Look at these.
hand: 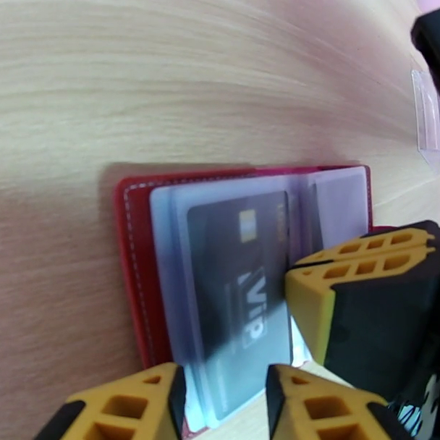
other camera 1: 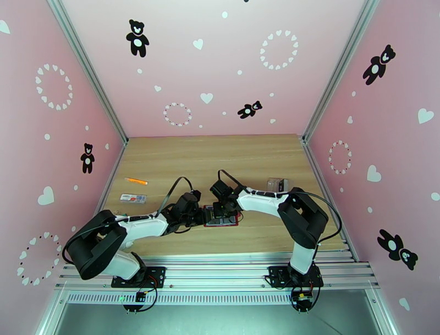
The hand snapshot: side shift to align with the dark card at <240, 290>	0.2 inches right
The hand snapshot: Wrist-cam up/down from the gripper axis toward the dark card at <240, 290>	up
